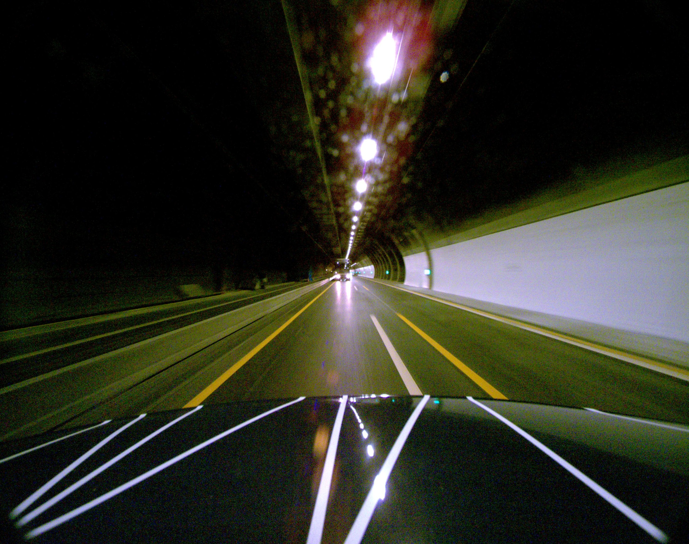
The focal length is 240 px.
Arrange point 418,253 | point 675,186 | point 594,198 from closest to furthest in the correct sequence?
point 675,186 < point 594,198 < point 418,253

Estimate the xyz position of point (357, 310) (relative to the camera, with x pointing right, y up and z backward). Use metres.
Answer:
(0.52, -1.54, -10.54)

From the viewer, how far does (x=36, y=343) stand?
246 inches

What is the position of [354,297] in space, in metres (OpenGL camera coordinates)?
(0.57, -1.47, -15.49)

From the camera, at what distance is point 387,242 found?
29643 millimetres

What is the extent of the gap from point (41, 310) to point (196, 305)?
5.55 m

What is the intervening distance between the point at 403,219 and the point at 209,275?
15.3m

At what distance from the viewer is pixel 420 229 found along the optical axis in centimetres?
1704

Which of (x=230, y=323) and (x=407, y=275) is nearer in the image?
(x=230, y=323)

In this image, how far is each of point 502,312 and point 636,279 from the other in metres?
3.82

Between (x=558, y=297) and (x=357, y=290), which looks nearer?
(x=558, y=297)

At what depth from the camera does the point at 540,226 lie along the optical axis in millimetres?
7697

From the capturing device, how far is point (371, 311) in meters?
10.1

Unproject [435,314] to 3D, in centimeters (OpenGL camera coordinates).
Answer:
(335, -148, -900)

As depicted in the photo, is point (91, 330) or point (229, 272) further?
point (229, 272)

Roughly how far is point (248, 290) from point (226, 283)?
2.10 m

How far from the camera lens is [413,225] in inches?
704

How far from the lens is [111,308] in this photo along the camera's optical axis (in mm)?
10429

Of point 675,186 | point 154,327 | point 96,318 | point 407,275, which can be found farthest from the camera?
point 407,275

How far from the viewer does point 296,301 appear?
46.5 feet

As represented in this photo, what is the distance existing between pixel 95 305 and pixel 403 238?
20.3m

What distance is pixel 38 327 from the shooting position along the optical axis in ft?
23.8

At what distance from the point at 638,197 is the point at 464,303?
7088 millimetres
